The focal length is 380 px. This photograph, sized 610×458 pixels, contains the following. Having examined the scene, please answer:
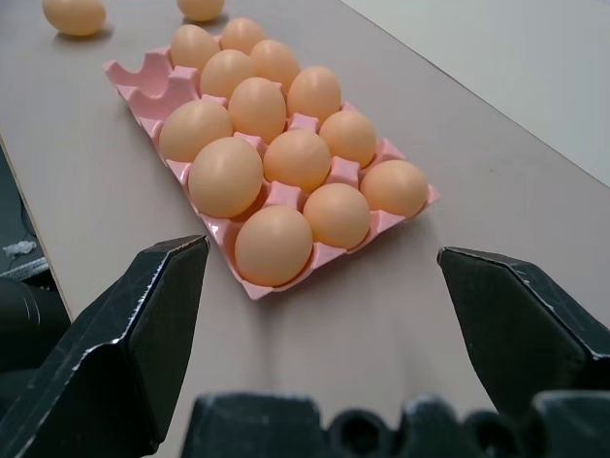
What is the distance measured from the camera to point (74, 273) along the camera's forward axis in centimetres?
20.8

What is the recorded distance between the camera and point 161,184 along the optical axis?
0.835 feet

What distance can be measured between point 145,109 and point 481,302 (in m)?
0.26

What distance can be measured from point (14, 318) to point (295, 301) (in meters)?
0.37

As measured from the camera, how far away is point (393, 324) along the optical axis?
205mm

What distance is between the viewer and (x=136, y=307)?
0.201ft

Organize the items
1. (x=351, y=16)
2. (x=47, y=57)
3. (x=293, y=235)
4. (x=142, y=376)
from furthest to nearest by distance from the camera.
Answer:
1. (x=351, y=16)
2. (x=47, y=57)
3. (x=293, y=235)
4. (x=142, y=376)

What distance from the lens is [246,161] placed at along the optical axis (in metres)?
0.21

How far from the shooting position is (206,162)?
0.685ft

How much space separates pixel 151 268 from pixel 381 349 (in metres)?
0.15

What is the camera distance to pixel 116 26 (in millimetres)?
382

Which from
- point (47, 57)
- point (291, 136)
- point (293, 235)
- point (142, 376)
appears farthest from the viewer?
point (47, 57)

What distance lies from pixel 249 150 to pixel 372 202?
79 mm

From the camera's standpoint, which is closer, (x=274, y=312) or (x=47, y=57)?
(x=274, y=312)

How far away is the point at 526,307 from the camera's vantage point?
70mm

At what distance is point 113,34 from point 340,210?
321 millimetres

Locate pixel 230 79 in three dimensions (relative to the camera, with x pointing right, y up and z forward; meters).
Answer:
(-0.054, 0.107, 0.273)

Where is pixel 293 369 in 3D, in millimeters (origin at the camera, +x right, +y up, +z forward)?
(-6, -68, 185)

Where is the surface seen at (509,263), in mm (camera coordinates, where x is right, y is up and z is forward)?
(41, -7, 77)

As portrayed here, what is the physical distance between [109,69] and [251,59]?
0.11 meters

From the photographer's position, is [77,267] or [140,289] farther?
[77,267]

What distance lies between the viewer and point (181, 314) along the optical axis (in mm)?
79

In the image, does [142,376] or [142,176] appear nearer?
[142,376]
